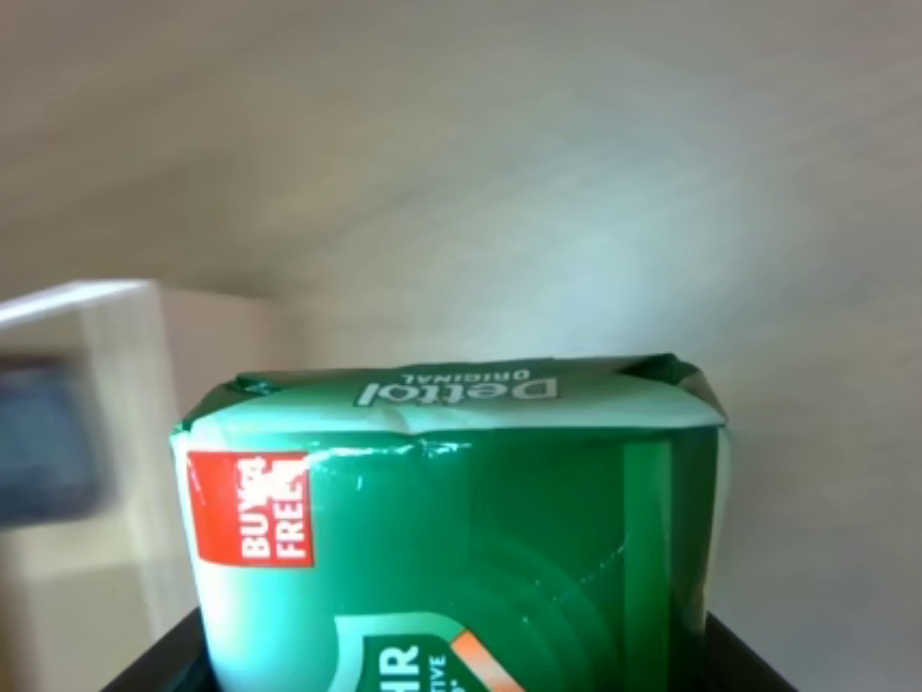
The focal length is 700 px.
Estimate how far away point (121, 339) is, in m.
0.353
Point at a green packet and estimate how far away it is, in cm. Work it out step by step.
Position in the image: (453, 513)
Edges: (194, 555), (708, 555)
Apparent size = 708 - 194 = 514 px
Actual size ≈ 4.9 cm
Depth = focal length · actual size / apparent size = 700 · 4.9 / 514 = 6.7 cm
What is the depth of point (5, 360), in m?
0.332
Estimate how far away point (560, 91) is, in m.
0.299
